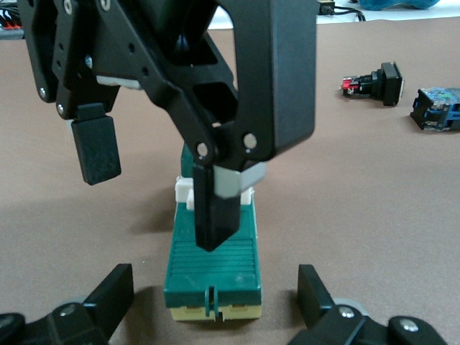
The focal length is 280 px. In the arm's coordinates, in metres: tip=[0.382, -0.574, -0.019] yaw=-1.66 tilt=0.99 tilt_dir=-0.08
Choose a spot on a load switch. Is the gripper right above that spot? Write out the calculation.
Load switch: pixel (213, 269)
Where the gripper would land: (214, 280)
Gap right in the picture: about 0.004 m
Gap up in the picture: about -0.020 m, ignoring height (the point only appears above the landing spot because of the viewpoint)
Picture right, in the arm's axes = (cos(yaw), sin(yaw)) = (cos(-1.66), sin(-1.66)) = (-0.089, -0.996)
Picture up, in the arm's axes = (-sin(yaw), cos(yaw)) = (0.996, -0.089)
Move = gap right * picture right + gap up * picture up = 0.004 * (-0.089, -0.996) + (-0.020) * (0.996, -0.089) = (-0.020, -0.002) m
Goal = tip + move = (0.382, -0.574) + (-0.020, -0.002) = (0.362, -0.576) m
Distance to move = sqrt((-0.020)^2 + (-0.002)^2) = 0.02010 m
Lined up (within 0.02 m)? 0.02010 >= 0.02, so no
